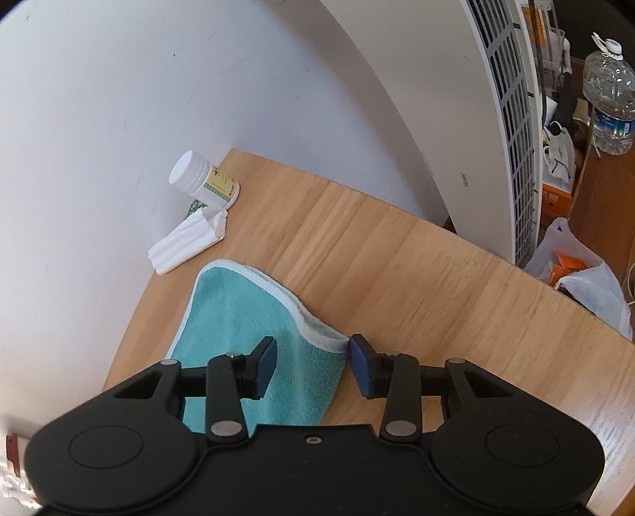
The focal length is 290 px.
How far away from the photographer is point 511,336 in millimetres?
120

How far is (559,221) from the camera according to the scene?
0.458 meters

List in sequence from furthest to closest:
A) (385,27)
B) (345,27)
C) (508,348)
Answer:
(345,27) > (385,27) > (508,348)

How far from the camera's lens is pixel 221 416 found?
6.0 centimetres

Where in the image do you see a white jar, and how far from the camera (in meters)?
[204, 178], 0.274 meters

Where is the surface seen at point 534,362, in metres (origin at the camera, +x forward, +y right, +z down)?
(0.108, 0.109, 0.043)

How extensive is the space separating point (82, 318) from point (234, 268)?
0.288 meters

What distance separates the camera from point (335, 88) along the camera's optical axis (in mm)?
401

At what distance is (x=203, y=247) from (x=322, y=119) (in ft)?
0.929

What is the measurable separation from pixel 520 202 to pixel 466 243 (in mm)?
353

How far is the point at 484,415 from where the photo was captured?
0.055 meters

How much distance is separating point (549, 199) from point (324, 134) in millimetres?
658

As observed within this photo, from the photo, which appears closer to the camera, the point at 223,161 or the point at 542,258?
the point at 223,161

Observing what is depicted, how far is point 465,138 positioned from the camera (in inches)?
11.70

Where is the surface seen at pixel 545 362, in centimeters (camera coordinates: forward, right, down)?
(10.5, 11.4, 4.3)

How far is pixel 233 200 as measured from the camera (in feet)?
1.002

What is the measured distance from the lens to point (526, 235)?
0.491 m

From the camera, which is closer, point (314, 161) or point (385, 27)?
point (385, 27)
